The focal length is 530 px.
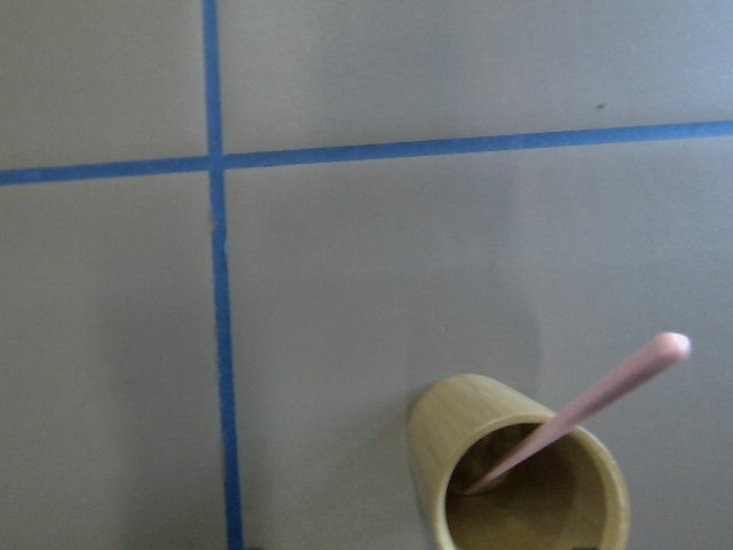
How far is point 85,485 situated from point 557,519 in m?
0.287

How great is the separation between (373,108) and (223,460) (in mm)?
251

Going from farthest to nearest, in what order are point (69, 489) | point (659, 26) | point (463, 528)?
1. point (659, 26)
2. point (69, 489)
3. point (463, 528)

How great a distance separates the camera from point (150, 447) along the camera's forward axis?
13.46 inches

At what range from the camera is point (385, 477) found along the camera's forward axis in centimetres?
34.4

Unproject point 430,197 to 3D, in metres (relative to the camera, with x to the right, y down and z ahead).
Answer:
(0.041, -0.050, 0.353)

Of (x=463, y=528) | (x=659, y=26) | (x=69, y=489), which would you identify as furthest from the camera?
(x=659, y=26)

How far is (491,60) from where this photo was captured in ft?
1.175

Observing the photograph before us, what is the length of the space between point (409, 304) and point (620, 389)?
7.45 inches

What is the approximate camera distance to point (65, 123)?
0.350 meters

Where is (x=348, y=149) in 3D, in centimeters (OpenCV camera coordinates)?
(-1.3, -8.3, 35.3)

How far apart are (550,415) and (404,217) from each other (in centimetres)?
17.1

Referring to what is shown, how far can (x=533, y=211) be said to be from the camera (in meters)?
0.354

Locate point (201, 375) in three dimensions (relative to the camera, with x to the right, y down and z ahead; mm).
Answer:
(-109, 66, 345)

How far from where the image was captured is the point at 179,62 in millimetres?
354

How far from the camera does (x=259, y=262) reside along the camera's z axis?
349 mm

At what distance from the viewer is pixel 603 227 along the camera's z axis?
355 millimetres

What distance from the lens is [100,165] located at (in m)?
0.349

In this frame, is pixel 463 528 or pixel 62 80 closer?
pixel 463 528

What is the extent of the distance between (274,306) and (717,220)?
30.3cm

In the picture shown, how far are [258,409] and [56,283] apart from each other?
155mm

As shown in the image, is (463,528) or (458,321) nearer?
(463,528)
